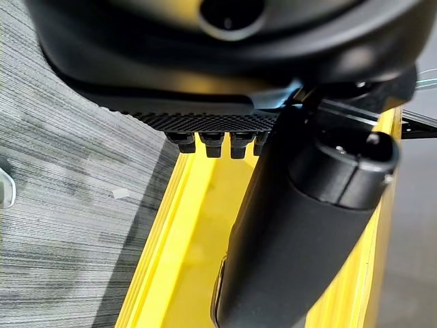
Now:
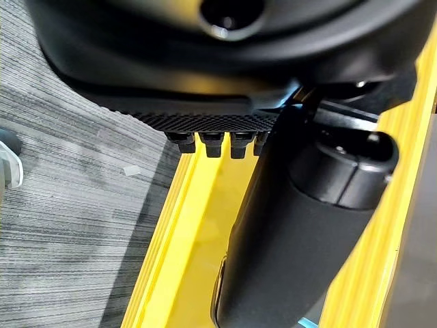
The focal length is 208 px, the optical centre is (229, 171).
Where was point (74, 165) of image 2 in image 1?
[63, 188]
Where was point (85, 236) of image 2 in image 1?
[70, 261]
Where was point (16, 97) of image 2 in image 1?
[10, 123]
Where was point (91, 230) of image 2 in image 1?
[76, 254]
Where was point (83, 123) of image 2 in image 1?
[74, 148]
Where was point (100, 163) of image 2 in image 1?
[89, 186]
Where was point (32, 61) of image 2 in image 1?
[28, 90]
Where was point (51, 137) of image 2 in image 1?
[42, 161]
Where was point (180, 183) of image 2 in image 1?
[168, 205]
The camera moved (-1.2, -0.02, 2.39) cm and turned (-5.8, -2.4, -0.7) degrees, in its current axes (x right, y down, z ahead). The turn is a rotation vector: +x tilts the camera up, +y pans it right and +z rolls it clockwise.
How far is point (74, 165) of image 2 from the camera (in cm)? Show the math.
Match in image 1: (63, 188)
Lens distortion: small
Without the rotation = (63, 188) rotated by (5.8, 2.4, 0.7) degrees = (77, 165)
Parallax in x = 77 − 74 = 3 px, too small to triangulate
Estimated depth ≈ 50.3 cm
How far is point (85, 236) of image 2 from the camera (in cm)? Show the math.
Match in image 1: (70, 261)
Lens distortion: small
Without the rotation = (70, 261) rotated by (5.8, 2.4, 0.7) degrees = (88, 233)
Parallax in x = 88 − 85 = 3 px, too small to triangulate
Estimated depth ≈ 54.9 cm
